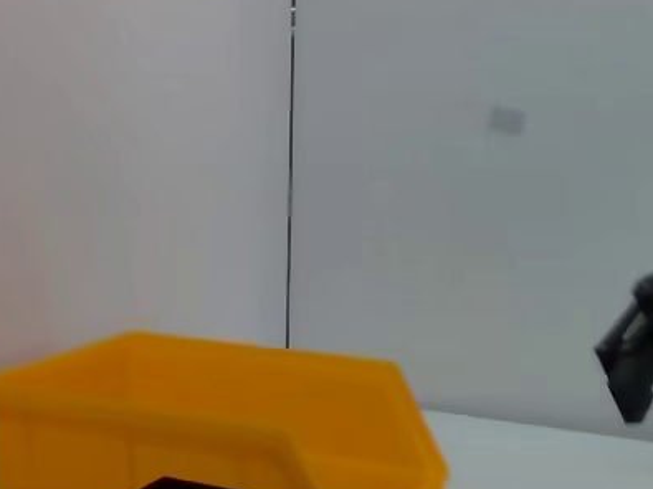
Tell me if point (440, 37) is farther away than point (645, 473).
Yes
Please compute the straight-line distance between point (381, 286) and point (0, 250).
Just about 39.8 centimeters.
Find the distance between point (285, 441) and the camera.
The depth is 44.3 centimeters.
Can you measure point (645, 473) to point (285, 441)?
Close to 40.2 centimeters.
